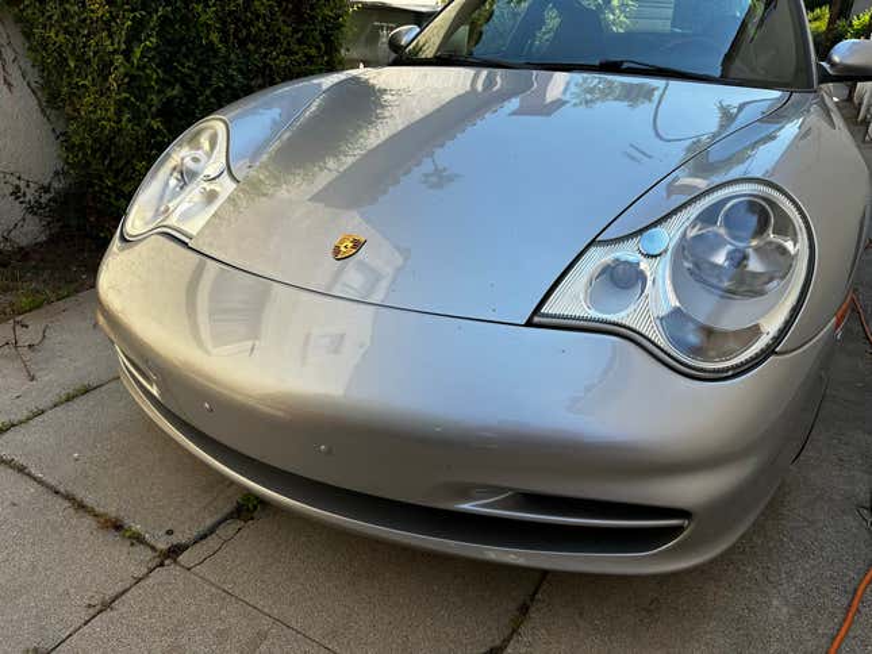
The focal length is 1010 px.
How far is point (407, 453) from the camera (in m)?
1.576
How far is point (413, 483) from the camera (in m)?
1.603
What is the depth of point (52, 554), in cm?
191.7
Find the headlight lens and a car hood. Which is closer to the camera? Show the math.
Headlight lens: at (698, 280), depth ≈ 164.4 cm
Car hood: at (463, 180), depth ≈ 187.7 cm
Compare the depths: 164.4 < 187.7
Closer to the camera: headlight lens
